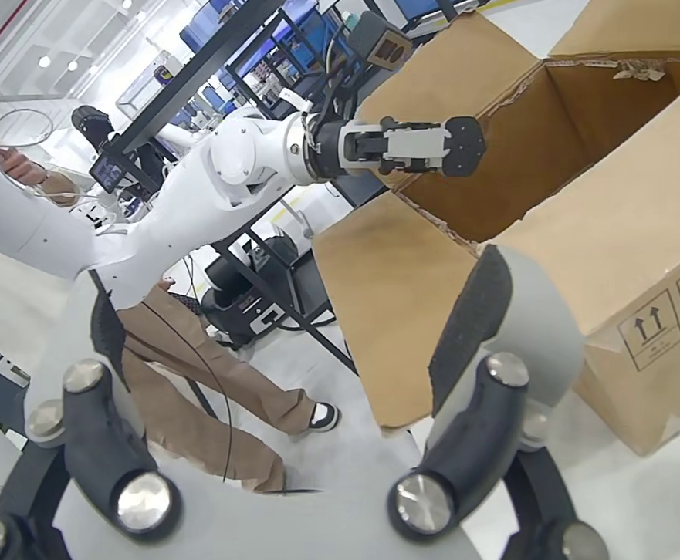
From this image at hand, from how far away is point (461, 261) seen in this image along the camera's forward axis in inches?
11.94

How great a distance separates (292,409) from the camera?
1.25m

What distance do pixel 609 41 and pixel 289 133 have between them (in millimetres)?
330

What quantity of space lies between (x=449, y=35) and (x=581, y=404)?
0.45m

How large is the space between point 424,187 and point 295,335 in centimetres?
135.5

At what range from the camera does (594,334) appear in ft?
0.71

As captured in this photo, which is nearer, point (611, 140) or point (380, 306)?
point (380, 306)

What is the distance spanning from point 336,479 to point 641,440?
1.01 metres

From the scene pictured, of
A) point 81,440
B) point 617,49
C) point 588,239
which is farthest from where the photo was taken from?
point 617,49

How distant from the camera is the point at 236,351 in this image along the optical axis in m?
1.88

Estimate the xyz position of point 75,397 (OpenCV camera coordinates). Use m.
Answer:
(-0.052, 0.024, 0.071)

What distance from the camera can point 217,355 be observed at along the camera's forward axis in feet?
3.69

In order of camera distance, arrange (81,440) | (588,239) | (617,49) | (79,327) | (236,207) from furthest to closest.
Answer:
(236,207) > (617,49) > (588,239) > (79,327) > (81,440)

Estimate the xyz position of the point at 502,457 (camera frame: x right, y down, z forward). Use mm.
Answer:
(27, 31, 70)

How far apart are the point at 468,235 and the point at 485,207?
0.04m

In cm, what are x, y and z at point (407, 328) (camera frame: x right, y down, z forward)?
(4.7, 3.7, 28.1)

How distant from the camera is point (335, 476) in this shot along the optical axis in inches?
45.66

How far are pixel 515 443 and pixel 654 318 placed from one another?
0.20m

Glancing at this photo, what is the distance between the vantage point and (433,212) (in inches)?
19.52

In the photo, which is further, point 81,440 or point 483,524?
point 483,524

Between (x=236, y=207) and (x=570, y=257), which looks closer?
(x=570, y=257)

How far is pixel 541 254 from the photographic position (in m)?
0.26

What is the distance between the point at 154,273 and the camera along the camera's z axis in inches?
20.24
